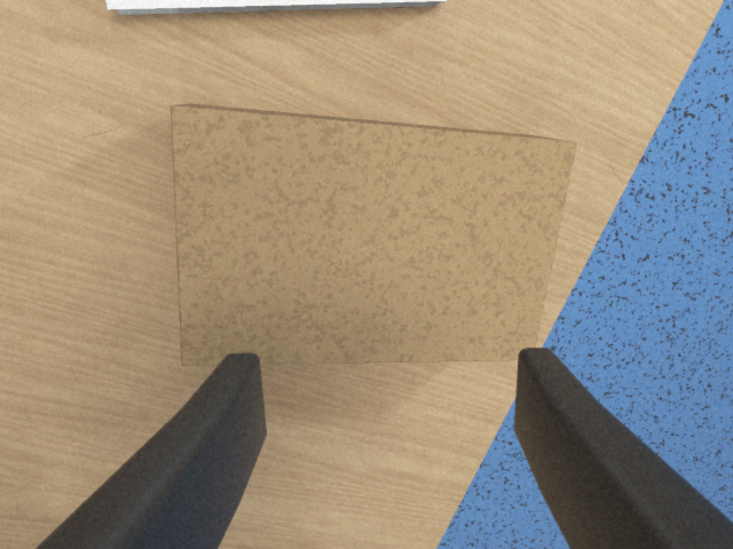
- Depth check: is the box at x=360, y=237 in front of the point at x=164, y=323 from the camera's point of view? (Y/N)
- Y
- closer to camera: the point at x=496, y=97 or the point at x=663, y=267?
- the point at x=496, y=97
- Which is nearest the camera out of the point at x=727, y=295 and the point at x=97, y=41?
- the point at x=97, y=41
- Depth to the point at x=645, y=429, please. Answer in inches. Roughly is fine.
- 58 inches
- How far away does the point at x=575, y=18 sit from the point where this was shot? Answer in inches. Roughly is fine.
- 10 inches
